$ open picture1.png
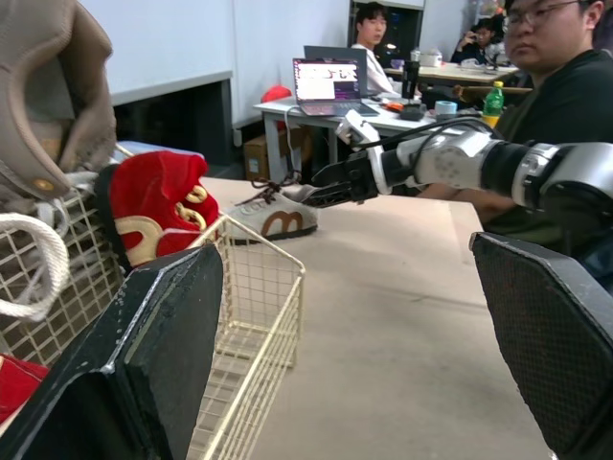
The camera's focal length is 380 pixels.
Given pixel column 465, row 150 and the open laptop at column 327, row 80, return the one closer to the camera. Pixel column 465, row 150.
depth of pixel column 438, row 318 401 millimeters.
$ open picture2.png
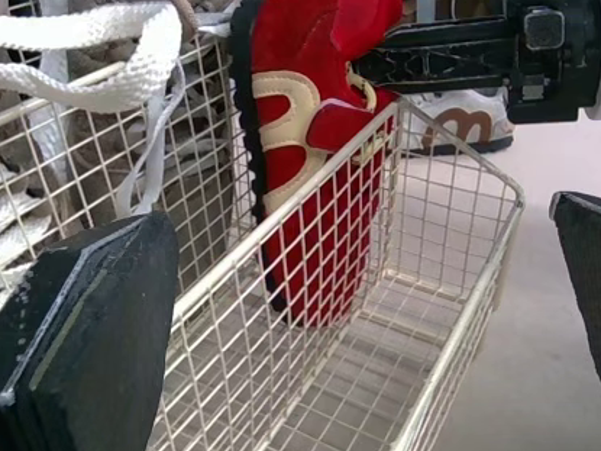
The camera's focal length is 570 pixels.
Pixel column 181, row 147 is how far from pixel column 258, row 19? 66 millimeters.
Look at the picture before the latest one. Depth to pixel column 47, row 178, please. 200 millimeters.
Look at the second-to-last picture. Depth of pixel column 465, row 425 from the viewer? 290 millimeters.
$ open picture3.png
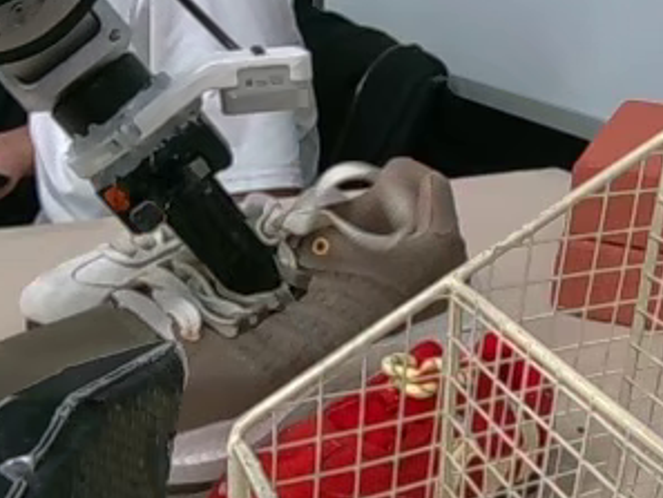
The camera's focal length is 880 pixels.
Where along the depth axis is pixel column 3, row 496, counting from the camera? 66 millimeters.
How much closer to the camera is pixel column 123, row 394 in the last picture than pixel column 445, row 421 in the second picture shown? 205 millimeters.
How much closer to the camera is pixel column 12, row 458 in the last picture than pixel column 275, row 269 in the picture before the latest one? 198 millimeters.
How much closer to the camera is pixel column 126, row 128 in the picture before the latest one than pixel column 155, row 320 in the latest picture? 151 millimeters.
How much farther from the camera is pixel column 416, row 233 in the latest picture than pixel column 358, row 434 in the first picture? 126 millimeters.
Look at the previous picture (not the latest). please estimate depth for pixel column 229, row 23 238 millimeters.
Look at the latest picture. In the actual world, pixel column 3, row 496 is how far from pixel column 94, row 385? 18 millimeters.
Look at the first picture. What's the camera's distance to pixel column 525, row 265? 76 millimeters.
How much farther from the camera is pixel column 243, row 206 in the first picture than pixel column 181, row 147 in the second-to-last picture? 260 millimeters.
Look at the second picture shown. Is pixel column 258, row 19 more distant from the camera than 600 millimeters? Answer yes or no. No.
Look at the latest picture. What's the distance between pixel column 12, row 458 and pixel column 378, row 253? 332 millimeters.
